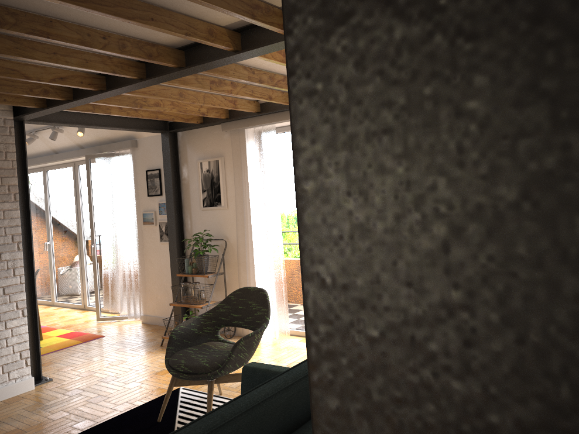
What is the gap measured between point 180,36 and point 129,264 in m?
4.66

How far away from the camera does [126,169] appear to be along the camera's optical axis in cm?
668

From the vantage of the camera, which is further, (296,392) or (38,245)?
(38,245)

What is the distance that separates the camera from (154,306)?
21.7 ft

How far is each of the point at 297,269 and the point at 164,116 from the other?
2124 mm

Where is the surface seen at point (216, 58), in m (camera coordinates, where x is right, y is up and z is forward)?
(-0.44, 0.95, 3.06)

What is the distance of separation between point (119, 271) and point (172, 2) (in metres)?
4.95

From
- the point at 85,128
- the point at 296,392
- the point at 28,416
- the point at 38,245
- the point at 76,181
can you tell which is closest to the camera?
the point at 296,392

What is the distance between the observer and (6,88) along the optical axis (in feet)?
11.9

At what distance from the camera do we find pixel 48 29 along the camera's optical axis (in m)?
2.55

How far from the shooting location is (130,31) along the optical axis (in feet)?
9.45

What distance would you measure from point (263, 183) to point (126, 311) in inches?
112

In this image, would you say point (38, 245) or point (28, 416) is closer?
point (28, 416)

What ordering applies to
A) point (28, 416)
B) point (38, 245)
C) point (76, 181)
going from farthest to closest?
point (38, 245)
point (76, 181)
point (28, 416)

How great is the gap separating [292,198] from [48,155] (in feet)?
14.4

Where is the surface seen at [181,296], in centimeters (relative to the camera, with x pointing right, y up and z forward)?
(-128, -93, 615)

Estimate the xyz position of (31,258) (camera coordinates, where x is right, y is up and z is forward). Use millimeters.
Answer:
(-2327, -371, 4687)

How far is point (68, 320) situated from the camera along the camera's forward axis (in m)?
7.22

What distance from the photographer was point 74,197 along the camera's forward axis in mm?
7936

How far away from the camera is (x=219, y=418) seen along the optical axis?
1797 millimetres

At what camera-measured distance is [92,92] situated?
3.88m

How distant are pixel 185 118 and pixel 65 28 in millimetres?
2892

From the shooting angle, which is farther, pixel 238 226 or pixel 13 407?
pixel 238 226
